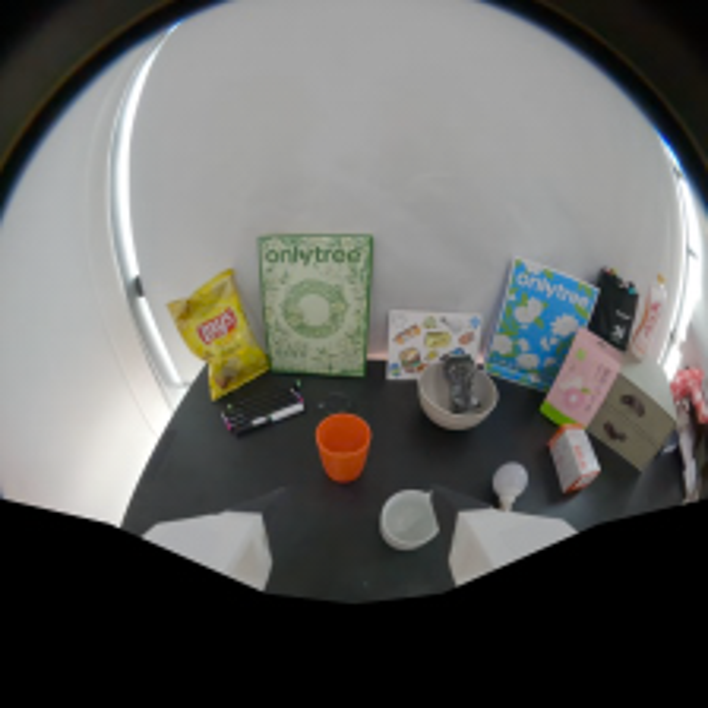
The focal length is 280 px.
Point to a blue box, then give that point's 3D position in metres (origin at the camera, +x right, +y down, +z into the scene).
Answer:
(538, 323), at (0.383, -0.066, 0.478)

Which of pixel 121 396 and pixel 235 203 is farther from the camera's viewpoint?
pixel 121 396

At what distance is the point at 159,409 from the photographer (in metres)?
0.624

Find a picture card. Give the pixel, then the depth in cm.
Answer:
(431, 342), 56.3 cm

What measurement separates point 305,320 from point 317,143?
0.336 metres

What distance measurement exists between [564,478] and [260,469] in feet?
1.720

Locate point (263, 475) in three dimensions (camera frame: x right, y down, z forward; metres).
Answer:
(-0.141, 0.188, 0.389)

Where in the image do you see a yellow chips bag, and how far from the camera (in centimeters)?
[219,333], 49.2 centimeters

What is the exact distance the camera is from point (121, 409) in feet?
1.516

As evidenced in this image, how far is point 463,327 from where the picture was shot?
555mm

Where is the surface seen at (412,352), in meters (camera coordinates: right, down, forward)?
(0.121, -0.007, 0.567)

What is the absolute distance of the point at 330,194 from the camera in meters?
0.417

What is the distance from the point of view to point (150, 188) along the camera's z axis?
36.8 cm

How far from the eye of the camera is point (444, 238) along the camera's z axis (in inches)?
18.07

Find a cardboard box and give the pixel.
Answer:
(633, 418)

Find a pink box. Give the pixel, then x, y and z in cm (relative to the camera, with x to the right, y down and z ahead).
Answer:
[583, 380], at (46.0, 5.0, 40.8)

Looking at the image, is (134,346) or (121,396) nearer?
(121,396)

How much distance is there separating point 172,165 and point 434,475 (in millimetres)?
750

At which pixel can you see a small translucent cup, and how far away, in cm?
(406, 519), 32.4 cm

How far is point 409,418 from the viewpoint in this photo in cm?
49.6

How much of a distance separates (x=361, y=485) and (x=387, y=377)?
0.256m

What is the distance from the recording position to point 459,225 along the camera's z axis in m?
0.439

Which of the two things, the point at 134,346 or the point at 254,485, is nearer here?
the point at 254,485
